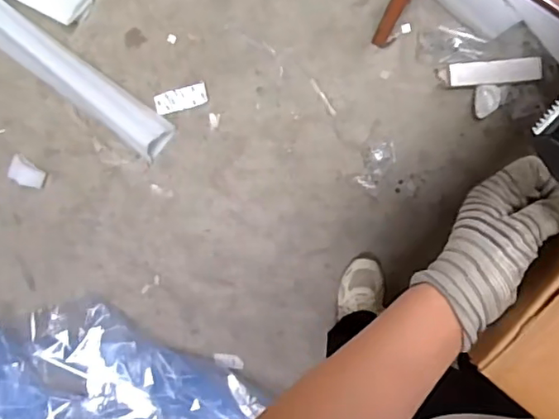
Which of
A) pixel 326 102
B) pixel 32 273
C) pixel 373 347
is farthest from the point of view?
pixel 32 273

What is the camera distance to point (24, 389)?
1354mm

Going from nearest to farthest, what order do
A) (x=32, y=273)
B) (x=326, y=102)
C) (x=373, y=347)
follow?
(x=373, y=347)
(x=326, y=102)
(x=32, y=273)

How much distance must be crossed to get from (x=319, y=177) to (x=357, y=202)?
10.4 cm

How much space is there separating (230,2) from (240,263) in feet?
1.99

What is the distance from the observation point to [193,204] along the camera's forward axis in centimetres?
132.0

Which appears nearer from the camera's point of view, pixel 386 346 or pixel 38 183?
pixel 386 346

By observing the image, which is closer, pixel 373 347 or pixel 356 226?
pixel 373 347

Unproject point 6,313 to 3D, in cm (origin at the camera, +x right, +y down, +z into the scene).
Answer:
(-66.1, 25.2, 134.8)

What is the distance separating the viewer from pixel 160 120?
1.27m

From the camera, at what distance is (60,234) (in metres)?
1.37

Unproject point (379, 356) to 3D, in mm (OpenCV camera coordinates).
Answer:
(62, 91, 351)

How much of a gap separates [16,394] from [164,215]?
561 mm

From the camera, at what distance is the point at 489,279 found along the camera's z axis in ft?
1.18

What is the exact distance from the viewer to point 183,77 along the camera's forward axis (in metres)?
1.30

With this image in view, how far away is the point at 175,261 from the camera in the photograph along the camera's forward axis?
133.2 cm

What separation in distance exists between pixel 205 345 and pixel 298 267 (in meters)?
0.29

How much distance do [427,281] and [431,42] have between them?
1.01 meters

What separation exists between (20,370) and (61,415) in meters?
0.15

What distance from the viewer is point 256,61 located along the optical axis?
1278 millimetres

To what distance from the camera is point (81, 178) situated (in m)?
1.33

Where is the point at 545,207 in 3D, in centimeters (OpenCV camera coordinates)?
(17.7, -0.1, 37.4)
